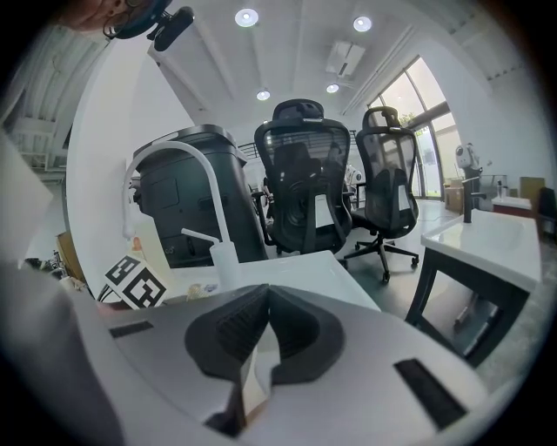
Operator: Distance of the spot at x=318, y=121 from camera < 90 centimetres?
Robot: yes
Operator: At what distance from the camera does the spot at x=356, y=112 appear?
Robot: 3.884 metres
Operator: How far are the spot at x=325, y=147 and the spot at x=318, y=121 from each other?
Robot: 0.135 metres
